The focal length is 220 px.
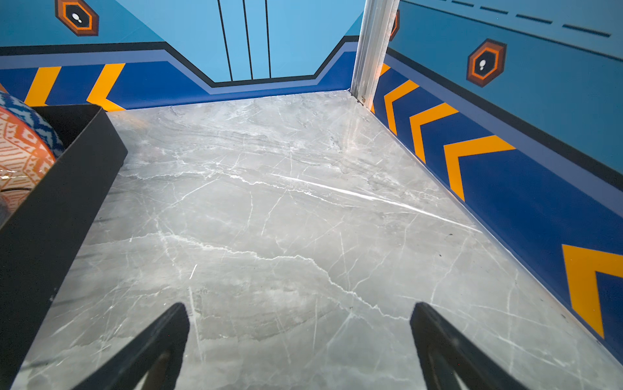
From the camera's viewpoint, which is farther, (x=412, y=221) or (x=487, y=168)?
(x=487, y=168)

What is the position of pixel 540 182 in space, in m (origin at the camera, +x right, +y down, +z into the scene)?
(0.238, -0.013, 0.237)

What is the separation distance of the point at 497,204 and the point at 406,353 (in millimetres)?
225

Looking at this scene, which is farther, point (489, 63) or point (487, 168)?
point (487, 168)

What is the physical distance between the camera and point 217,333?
156mm

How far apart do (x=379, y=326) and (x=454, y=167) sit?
259 mm

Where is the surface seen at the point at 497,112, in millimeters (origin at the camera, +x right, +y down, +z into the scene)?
(216, -91, 261)

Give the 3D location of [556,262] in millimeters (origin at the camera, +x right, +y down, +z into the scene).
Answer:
(253, 64, 239)

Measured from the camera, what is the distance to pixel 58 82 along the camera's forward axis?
317mm

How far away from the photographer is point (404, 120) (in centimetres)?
40.2

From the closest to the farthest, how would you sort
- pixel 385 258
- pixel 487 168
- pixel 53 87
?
pixel 385 258 → pixel 487 168 → pixel 53 87

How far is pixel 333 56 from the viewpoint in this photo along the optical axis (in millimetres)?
433

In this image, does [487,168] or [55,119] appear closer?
[55,119]

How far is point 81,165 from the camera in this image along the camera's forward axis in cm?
18.0

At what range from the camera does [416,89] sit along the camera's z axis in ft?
1.200

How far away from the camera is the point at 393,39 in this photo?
1.289ft

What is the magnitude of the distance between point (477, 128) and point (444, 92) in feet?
0.235

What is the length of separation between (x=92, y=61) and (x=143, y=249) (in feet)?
1.059

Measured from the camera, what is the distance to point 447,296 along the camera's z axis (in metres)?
0.187

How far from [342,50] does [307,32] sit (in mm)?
82

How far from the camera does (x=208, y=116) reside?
1.120ft

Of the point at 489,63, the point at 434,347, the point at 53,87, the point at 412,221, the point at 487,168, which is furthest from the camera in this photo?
the point at 53,87

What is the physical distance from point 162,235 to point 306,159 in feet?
0.580
